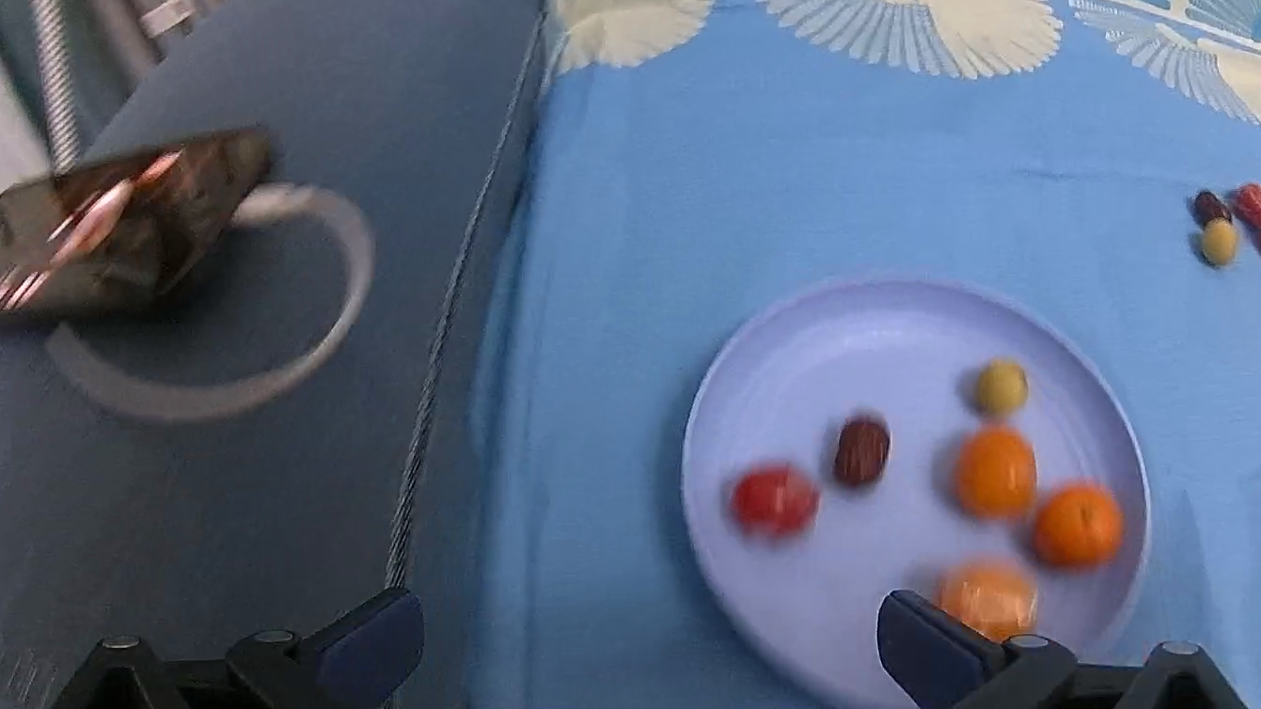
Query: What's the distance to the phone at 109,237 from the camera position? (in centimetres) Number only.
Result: 16.6
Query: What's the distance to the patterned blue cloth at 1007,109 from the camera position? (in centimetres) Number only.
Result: 41.4
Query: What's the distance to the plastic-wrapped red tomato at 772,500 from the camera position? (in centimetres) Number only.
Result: 25.8
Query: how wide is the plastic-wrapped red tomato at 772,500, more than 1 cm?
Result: Yes
